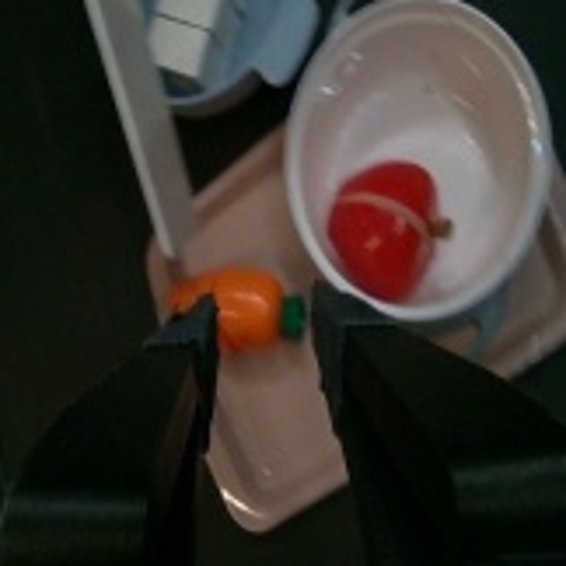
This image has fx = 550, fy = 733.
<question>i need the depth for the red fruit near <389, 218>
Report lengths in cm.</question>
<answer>About 27.6 cm from the camera.</answer>
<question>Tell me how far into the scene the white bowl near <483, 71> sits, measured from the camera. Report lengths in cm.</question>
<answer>Its depth is about 27.7 cm.</answer>
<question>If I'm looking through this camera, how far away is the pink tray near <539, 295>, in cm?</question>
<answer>Looks like 29.4 cm.</answer>
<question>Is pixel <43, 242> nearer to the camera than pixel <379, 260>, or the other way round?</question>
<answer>That's pixel <379, 260>.</answer>
